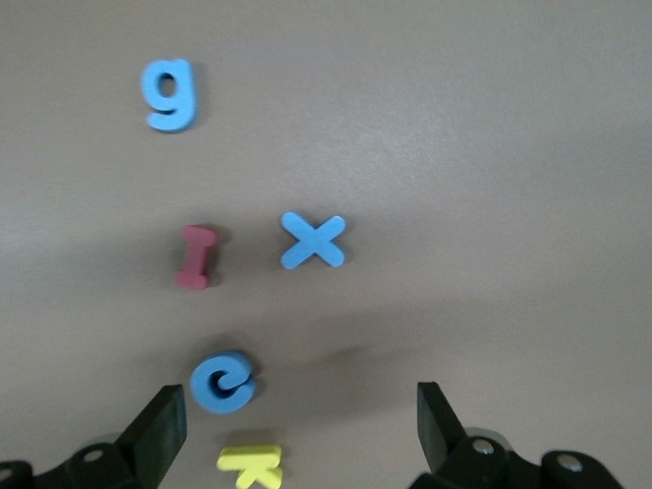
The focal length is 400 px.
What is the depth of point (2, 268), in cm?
20.0
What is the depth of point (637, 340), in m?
0.219
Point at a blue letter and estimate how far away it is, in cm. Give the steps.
Location: (177, 109)
Edge pixels: (165, 60), (172, 131)
Apparent size = √((172 - 165)² + (131 - 60)²) = 71 px
Real size ≈ 3.3 cm
Distance from the camera = focal length × real size / apparent size = 400 × 3.3 / 71 = 18.6 cm
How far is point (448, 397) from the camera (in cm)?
21.8
